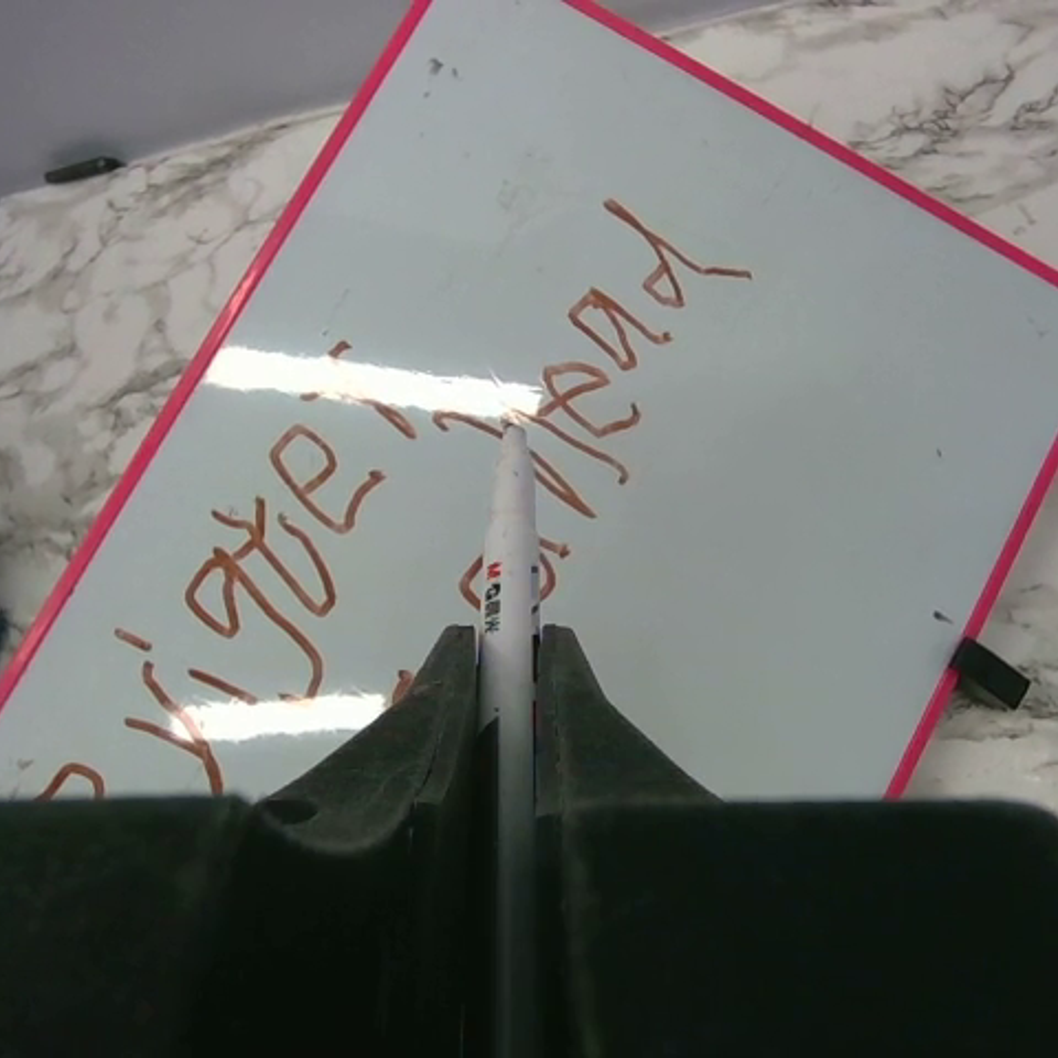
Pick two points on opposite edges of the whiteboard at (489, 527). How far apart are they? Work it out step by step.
Physical span ≈ 29.7 cm
Opposite edges: (197, 357), (906, 772)
Apparent span = sqrt((906 - 197)^2 + (772 - 357)^2) = 822 px
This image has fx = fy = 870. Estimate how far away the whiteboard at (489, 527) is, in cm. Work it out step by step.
Distance = focal length * physical span / apparent span = 870 * 29.7 / 822 = 31.4 cm
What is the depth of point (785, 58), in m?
0.472
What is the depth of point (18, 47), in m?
0.607
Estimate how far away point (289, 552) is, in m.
0.304
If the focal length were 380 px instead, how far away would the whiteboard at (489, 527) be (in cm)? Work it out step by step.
Distance = focal length * physical span / apparent span = 380 * 29.7 / 822 = 13.7 cm
